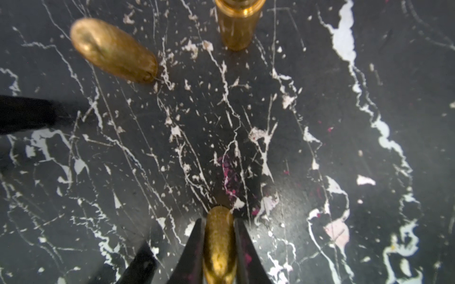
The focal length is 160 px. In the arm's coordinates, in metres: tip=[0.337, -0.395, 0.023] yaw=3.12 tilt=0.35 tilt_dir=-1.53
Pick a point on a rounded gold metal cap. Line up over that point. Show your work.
Rounded gold metal cap: pixel (219, 245)
Where the gripper would land: (222, 228)
Error right in the picture: about -0.001 m
Error up in the picture: about 0.006 m, ignoring height (the point only appears below the landing spot because of the viewpoint)
Picture right, in the arm's axes = (cos(yaw), sin(yaw)) = (cos(3.12), sin(3.12)) = (-1.000, 0.022)
Picture up, in the arm's axes = (-sin(yaw), cos(yaw)) = (-0.022, -1.000)
Move = error right * picture right + error up * picture up = -0.001 * (-1.000, 0.022) + 0.006 * (-0.022, -1.000) = (0.001, -0.006) m
New position = tip + move = (0.337, -0.395) + (0.001, -0.006) = (0.338, -0.401) m
Distance to move = sqrt(0.001^2 + (-0.006)^2) = 0.006 m
Lined up already (within 0.02 m)? 0.006 < 0.02, so yes
